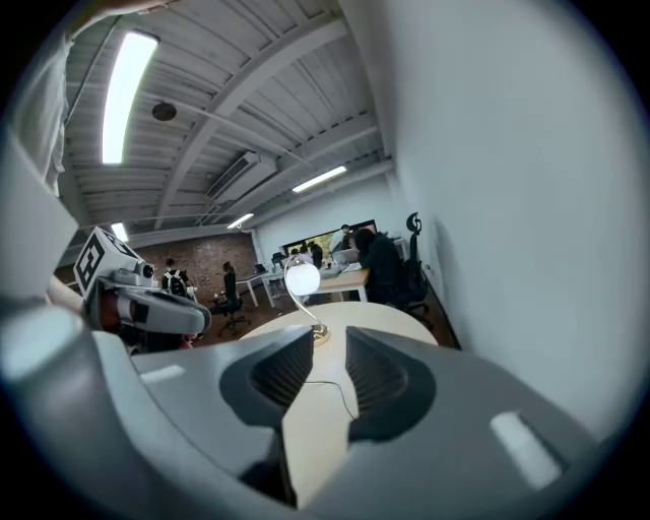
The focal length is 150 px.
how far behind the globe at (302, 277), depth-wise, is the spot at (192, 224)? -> ~3.41 m
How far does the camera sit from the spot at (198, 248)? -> ~4.27 m
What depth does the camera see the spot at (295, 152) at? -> ~2.54 m
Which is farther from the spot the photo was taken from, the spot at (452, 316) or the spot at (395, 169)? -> The spot at (395, 169)
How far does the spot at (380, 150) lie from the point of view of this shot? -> ~3.24 m
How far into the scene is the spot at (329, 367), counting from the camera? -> ~0.46 m
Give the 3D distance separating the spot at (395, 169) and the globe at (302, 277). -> ~3.45 m
